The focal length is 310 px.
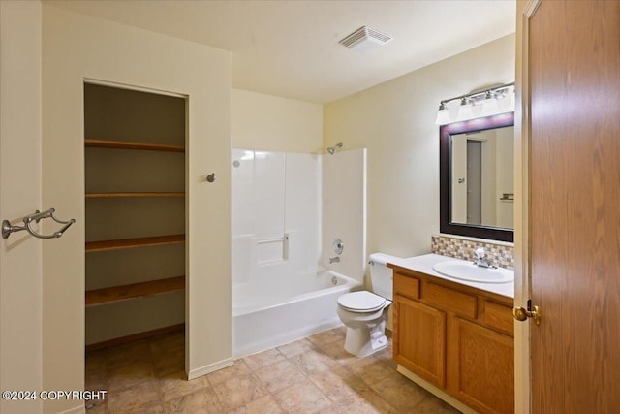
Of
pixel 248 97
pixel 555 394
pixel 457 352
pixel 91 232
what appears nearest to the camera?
pixel 555 394

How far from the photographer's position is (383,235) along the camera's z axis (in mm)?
3100

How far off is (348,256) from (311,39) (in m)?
2.22

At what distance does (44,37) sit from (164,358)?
242 cm

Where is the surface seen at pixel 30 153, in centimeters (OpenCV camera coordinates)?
(-136, -26, 150)

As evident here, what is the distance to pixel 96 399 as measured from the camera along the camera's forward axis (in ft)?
6.76

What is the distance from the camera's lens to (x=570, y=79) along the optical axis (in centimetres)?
84

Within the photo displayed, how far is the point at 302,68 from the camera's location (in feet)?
8.92

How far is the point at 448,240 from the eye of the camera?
2.50m

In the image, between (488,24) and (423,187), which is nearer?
(488,24)

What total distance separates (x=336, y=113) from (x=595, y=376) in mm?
3357

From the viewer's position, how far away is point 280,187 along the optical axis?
3621 mm

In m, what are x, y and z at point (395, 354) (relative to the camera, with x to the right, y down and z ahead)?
(0.64, 1.10, 2.30)

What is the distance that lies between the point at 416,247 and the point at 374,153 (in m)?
1.05

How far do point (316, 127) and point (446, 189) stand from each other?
192 centimetres

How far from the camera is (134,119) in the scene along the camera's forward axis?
2.82m

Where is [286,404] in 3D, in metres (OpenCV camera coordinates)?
(-0.16, 1.29, 2.01)

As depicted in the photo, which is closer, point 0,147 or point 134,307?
point 0,147

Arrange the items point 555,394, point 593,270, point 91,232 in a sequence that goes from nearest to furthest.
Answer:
point 593,270, point 555,394, point 91,232

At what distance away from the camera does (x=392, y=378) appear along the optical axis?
2281 millimetres

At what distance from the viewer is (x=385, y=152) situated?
3064 millimetres

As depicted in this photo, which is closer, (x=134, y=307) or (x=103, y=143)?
(x=103, y=143)

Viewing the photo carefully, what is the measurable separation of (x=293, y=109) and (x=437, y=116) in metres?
1.77
